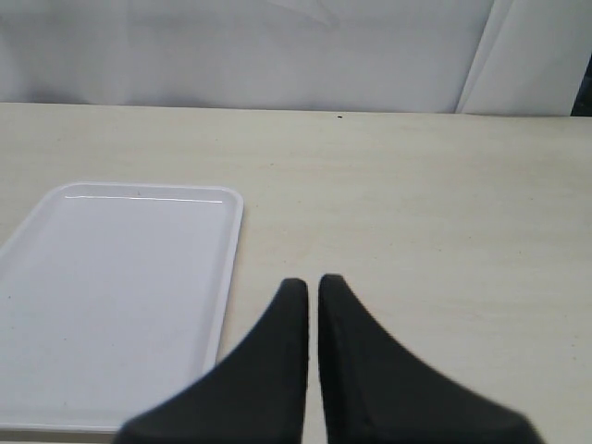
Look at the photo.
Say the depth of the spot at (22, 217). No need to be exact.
447 mm
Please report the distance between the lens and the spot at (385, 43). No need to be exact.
645 mm
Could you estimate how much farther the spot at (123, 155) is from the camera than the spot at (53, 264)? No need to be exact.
161 mm
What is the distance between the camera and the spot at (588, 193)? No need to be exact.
533 mm
